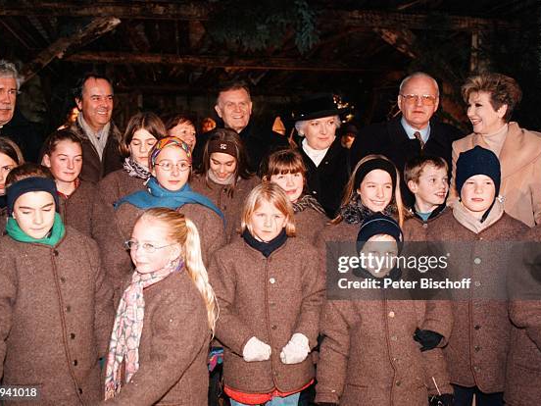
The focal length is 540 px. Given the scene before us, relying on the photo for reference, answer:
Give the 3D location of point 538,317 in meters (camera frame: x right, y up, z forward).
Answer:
(1.51, -0.64, 3.06)

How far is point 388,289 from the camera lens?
3208 mm

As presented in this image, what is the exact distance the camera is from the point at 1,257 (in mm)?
2880

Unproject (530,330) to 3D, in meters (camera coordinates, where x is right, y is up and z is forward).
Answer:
(1.47, -0.72, 3.07)

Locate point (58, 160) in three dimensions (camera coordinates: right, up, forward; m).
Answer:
(-1.50, 0.30, 3.86)

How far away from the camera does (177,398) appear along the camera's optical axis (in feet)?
8.93

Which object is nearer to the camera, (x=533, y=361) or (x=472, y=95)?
(x=533, y=361)

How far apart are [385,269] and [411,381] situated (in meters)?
0.65

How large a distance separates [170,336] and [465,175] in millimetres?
2074

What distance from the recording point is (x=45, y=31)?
9154 mm

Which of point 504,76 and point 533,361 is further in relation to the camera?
point 504,76

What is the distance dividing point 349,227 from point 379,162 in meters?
0.51

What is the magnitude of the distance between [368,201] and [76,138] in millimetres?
2147

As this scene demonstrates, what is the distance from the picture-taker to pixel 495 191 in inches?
134

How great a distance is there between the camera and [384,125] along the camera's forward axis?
4684 millimetres

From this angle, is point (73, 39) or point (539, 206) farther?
point (73, 39)

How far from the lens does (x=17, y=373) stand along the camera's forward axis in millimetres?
2880

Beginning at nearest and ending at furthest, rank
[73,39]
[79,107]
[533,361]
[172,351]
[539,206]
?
[172,351] → [533,361] → [539,206] → [79,107] → [73,39]

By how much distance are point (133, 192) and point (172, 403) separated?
176 cm

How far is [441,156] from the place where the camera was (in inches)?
177

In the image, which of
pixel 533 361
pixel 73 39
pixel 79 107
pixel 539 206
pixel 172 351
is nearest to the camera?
pixel 172 351

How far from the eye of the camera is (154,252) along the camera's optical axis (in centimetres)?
274

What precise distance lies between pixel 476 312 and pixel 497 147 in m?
1.44
